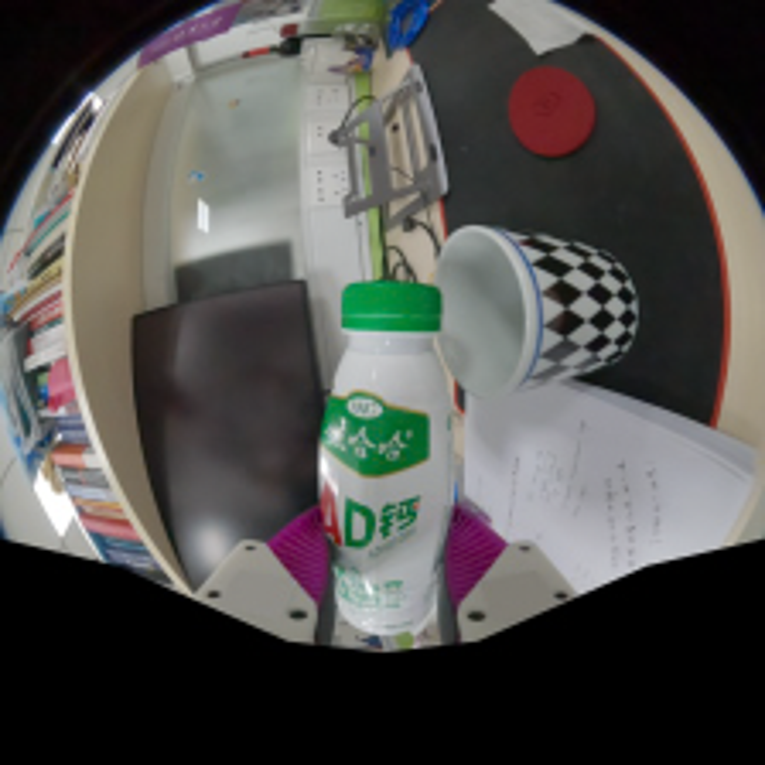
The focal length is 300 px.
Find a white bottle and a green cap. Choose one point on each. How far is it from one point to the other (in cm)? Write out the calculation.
White bottle: at (401, 449), depth ~ 9.1 cm
Green cap: at (373, 305), depth ~ 9.1 cm
Gap in the image plane ~ 4.5 cm
Depth gap = 9.1 - 9.1 = 0.0 cm
Distance = sqrt(gap in the image plane**2 + depth gap**2) = sqrt(4.5**2 + 0.0**2) = 4.5 cm
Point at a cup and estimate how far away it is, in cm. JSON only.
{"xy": [554, 305], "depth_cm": 9.4}
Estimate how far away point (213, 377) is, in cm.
39.8
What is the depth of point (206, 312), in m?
0.399
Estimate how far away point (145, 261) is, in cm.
38.2
